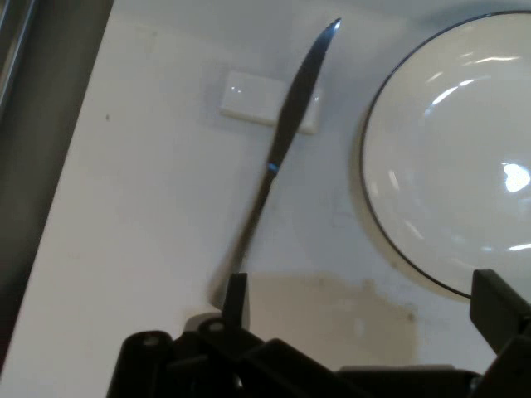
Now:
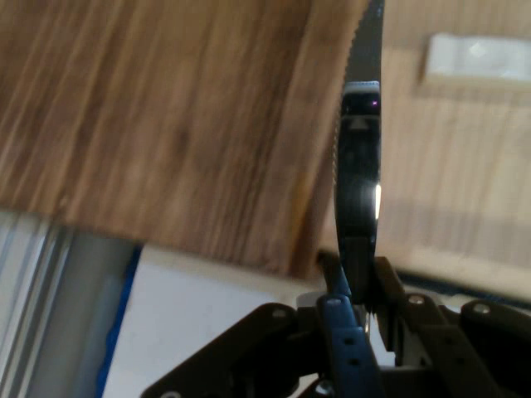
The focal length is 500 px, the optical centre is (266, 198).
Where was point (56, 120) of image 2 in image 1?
out of view
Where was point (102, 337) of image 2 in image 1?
out of view
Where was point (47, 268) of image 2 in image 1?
out of view
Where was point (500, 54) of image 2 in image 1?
out of view
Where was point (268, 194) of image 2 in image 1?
out of view
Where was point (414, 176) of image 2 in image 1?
out of view
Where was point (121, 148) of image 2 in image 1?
out of view
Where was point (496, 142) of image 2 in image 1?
out of view
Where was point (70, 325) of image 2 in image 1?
out of view
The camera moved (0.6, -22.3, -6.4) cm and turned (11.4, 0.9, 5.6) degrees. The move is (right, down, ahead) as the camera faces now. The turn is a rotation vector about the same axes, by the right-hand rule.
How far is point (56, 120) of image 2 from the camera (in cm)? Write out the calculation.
In image 1: out of view, so can't triangulate
Depth ≈ 43.3 cm
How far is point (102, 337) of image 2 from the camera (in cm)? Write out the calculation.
In image 1: out of view, so can't triangulate
Depth ≈ 53.1 cm
